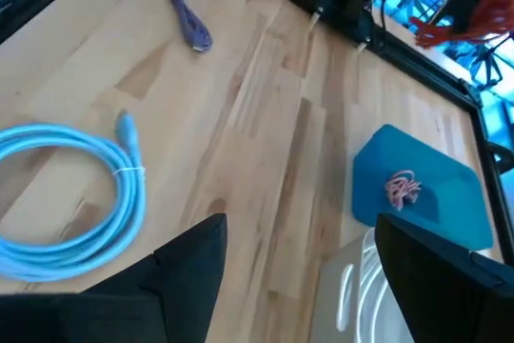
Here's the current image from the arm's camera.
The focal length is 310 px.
Q: State the lateral offset of the blue bin seen at (447, 211) with respect to the gripper tips. [metres]
A: right: 0.246
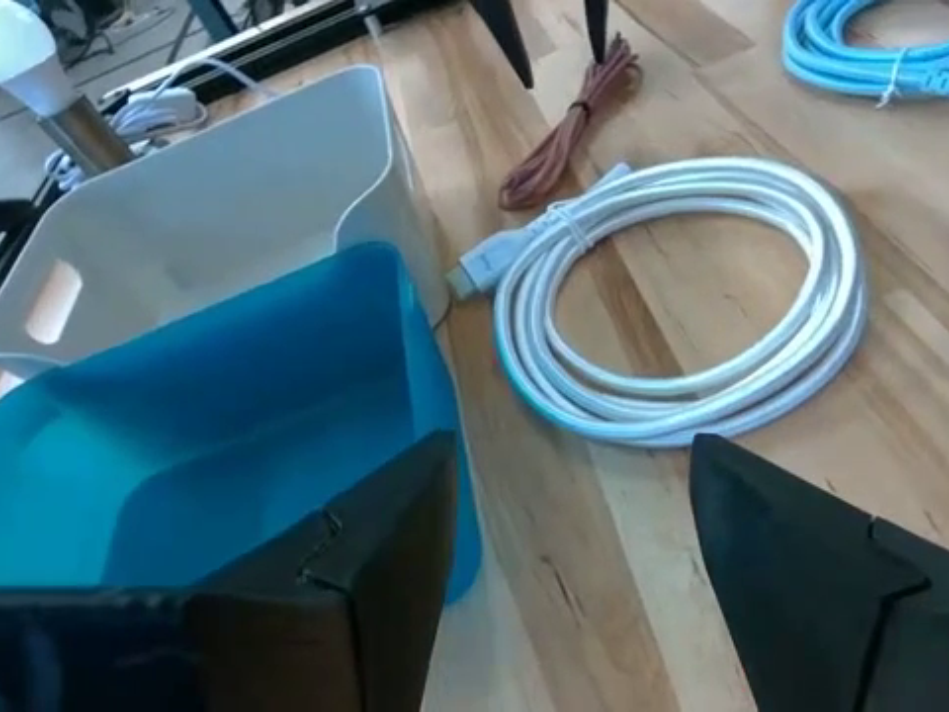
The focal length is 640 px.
Q: State the lateral offset of the blue bin seen at (167, 447) with respect to the gripper tips. [metres]
A: left: 0.176
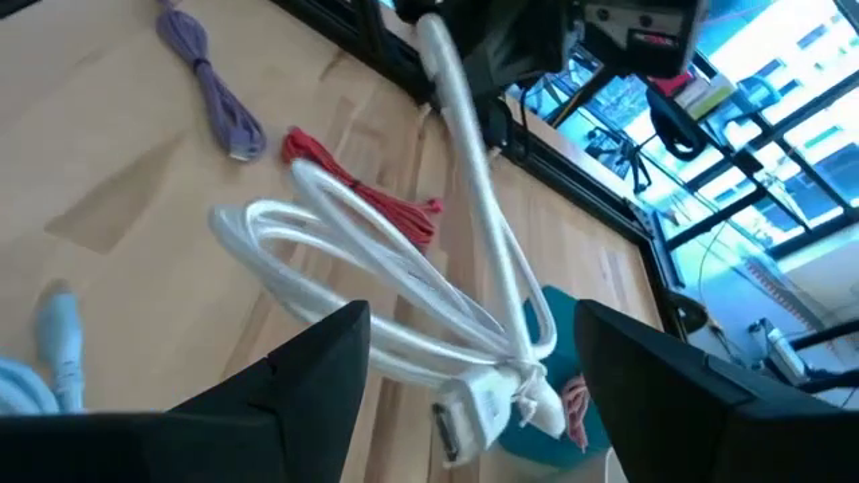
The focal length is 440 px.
Q: State the lateral offset of the teal bin seen at (526, 442) with respect to the gripper tips. [metres]
A: right: 0.052
